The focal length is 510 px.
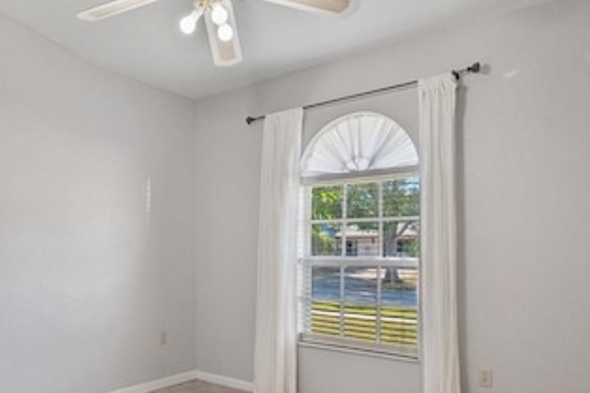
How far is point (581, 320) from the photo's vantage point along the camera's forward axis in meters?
3.31

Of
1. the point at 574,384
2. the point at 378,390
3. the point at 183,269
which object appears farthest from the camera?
the point at 183,269

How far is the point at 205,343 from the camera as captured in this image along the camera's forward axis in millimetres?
4807

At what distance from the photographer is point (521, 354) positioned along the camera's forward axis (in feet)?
11.3

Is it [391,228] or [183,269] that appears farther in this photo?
[183,269]

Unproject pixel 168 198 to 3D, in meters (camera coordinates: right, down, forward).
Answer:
(-1.23, 0.02, 4.73)

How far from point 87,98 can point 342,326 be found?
2.78 metres

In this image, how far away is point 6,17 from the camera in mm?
3427

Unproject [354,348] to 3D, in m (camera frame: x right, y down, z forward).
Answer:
(0.43, 1.21, 4.03)

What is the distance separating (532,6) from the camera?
3.64 metres

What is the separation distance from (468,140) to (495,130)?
0.16 m

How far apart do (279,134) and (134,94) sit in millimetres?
1346

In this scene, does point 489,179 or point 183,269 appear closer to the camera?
point 489,179

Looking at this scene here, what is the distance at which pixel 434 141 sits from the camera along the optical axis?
12.3ft

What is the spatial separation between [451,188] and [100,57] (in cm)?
282

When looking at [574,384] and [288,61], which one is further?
[288,61]

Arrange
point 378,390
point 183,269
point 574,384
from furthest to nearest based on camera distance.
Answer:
point 183,269 → point 378,390 → point 574,384

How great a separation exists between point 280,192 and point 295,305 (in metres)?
0.95

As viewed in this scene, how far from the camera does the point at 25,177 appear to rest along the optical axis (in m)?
3.45

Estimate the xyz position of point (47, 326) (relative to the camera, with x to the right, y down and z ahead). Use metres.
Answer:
(-1.87, 0.98, 3.47)

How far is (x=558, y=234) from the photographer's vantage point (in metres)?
3.43

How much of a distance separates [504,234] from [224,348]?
101 inches

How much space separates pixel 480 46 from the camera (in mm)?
3778
